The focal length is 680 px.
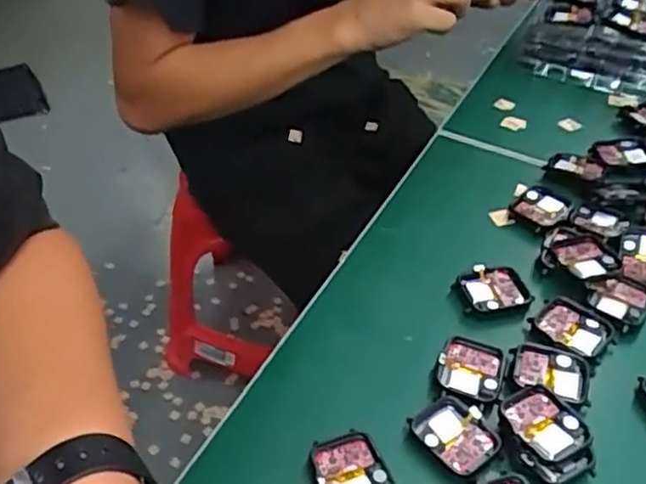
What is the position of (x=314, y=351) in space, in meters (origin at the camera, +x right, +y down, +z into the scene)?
(-0.005, 0.069, 0.430)

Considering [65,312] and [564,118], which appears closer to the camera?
[65,312]

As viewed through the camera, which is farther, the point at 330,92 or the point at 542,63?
the point at 330,92

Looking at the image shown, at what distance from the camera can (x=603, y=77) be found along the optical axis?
25.90 inches

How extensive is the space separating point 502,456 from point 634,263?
18.9 cm

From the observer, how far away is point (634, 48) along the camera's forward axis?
632mm

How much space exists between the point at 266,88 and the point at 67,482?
50.4 cm

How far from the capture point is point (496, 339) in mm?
436

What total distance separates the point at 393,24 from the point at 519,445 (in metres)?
0.40

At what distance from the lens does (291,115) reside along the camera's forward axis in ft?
2.75

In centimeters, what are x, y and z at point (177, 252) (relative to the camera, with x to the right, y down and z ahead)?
(-23.0, 1.7, 106.7)

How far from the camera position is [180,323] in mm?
1173

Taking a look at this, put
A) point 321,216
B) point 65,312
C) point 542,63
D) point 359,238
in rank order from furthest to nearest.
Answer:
point 321,216 > point 542,63 > point 359,238 > point 65,312

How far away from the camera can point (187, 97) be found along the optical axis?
699mm

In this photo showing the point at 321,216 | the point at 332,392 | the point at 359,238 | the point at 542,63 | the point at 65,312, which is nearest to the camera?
the point at 65,312

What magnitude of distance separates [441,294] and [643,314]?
13.0cm

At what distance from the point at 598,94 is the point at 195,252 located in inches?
24.17

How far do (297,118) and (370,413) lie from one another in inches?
20.45

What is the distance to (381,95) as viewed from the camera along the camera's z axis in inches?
37.44

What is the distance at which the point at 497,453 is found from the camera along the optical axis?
37.7cm

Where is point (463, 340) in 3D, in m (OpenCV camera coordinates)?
(0.088, 0.061, 0.433)

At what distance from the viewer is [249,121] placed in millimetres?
818
